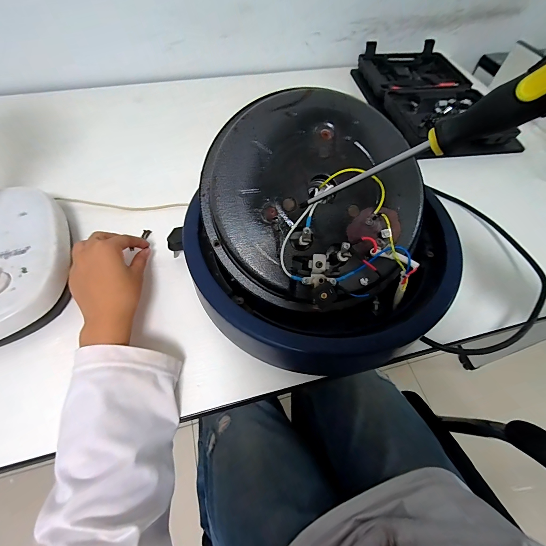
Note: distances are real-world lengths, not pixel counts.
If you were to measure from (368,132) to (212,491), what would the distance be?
0.564 meters

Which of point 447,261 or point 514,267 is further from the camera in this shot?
point 514,267

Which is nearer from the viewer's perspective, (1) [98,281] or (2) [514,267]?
(1) [98,281]

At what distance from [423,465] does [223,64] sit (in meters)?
0.862

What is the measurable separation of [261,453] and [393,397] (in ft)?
0.804

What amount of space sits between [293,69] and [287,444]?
823 mm

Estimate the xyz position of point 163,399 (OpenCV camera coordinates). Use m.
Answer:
(-0.105, 0.123, 0.278)

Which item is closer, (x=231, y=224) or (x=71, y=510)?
(x=71, y=510)

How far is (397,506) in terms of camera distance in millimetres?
392

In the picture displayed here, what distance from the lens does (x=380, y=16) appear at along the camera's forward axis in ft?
2.191

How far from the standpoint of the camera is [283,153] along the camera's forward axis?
31.3 cm

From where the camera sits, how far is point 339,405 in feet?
1.658

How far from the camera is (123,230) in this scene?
41.6 cm

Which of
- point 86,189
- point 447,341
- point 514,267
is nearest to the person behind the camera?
point 447,341

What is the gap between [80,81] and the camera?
0.733 m

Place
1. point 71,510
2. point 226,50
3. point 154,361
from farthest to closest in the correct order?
point 226,50 > point 154,361 > point 71,510

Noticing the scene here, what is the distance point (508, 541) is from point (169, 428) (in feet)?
1.367

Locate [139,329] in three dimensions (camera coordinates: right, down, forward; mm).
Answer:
(-158, 67, 342)

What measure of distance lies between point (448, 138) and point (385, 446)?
0.451 meters

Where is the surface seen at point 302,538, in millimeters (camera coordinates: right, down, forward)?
(40, 355, 385)

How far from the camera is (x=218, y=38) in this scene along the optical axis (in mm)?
622

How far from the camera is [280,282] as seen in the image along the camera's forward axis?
0.304 m

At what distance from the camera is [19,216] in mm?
364
